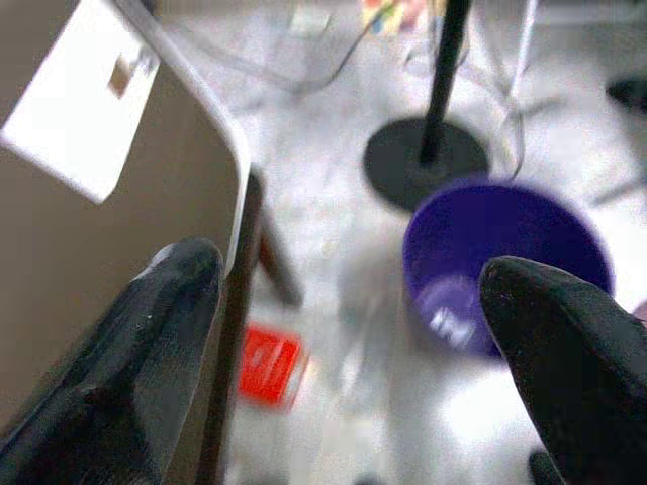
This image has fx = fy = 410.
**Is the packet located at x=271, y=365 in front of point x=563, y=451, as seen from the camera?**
nope

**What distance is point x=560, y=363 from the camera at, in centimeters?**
7.1 cm

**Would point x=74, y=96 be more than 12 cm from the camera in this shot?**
yep

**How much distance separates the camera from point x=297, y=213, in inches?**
35.8 in

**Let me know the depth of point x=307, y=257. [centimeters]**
86.4 cm

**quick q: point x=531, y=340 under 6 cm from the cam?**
nope

